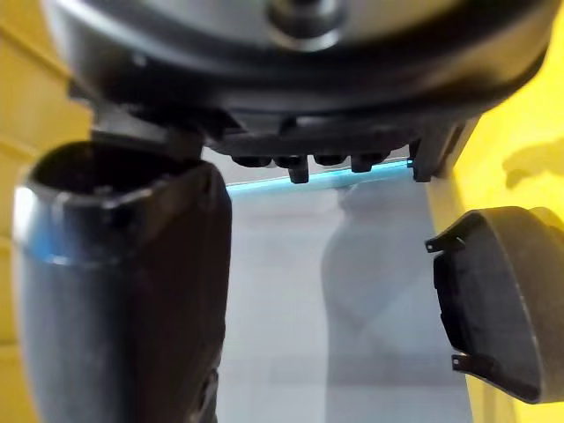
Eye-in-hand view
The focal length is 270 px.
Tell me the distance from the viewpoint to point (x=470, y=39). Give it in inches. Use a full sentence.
Along the camera's viewing axis, point (x=470, y=39) is 1.8 inches out.
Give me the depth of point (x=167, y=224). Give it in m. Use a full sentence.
Point (x=167, y=224) is at a depth of 0.050 meters.
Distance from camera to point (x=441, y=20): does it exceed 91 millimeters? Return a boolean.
false
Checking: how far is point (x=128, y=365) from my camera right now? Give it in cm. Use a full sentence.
Point (x=128, y=365) is at a depth of 4.4 centimeters.
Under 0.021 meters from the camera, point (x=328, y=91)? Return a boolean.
false
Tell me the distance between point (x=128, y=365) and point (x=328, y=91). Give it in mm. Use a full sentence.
As the crow flies, point (x=128, y=365) to point (x=328, y=91) is 60 millimeters.
